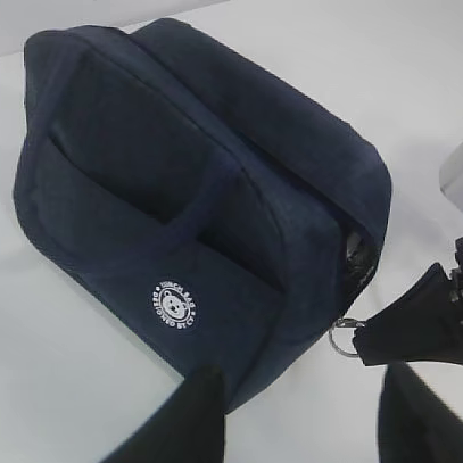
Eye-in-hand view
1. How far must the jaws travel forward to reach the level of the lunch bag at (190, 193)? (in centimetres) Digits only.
19.1
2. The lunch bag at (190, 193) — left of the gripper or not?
yes
